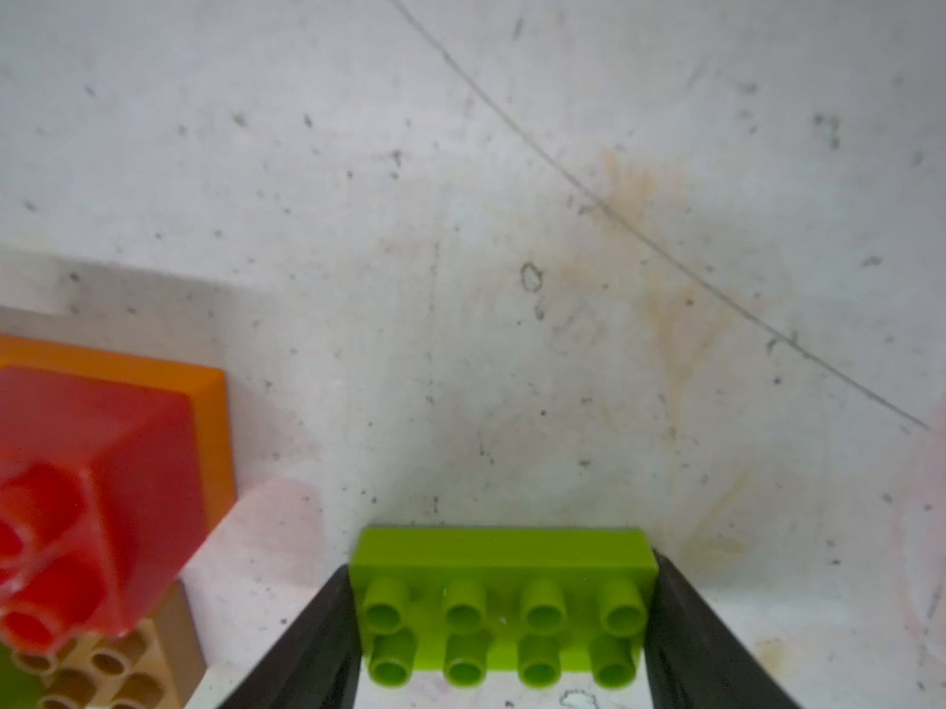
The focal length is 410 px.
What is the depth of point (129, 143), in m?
0.066
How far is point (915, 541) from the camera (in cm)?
9.2
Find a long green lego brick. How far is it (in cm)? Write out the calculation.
Pixel: (472, 600)
Edge pixels: (502, 669), (503, 528)
Span in pixels = sqrt((503 - 502)^2 + (669 - 528)^2) = 141 px
Actual span ≈ 3.0 cm
Depth = focal length * actual span / span in pixels = 410 * 3.0 / 141 = 8.7 cm
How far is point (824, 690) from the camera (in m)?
0.110
